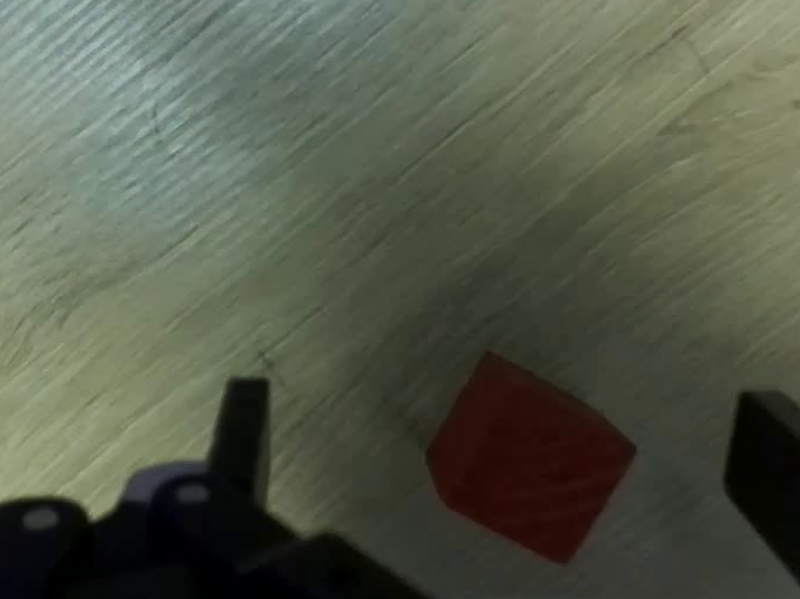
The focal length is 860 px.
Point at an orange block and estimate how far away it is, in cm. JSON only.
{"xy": [531, 456], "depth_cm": 23.0}
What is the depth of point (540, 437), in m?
0.23
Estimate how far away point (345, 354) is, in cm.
26.3
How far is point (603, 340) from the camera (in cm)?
26.3
